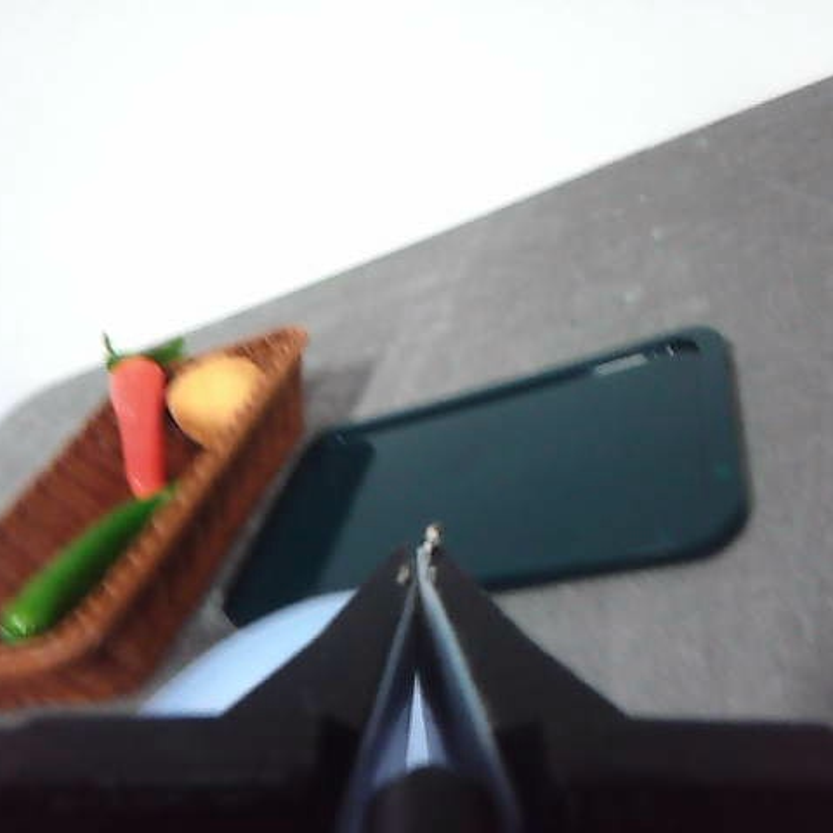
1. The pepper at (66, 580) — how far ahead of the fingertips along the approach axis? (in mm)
281 millimetres.
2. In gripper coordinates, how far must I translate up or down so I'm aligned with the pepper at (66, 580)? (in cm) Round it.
Down: 18 centimetres.
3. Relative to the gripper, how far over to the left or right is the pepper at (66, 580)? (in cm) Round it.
Left: 20 centimetres.
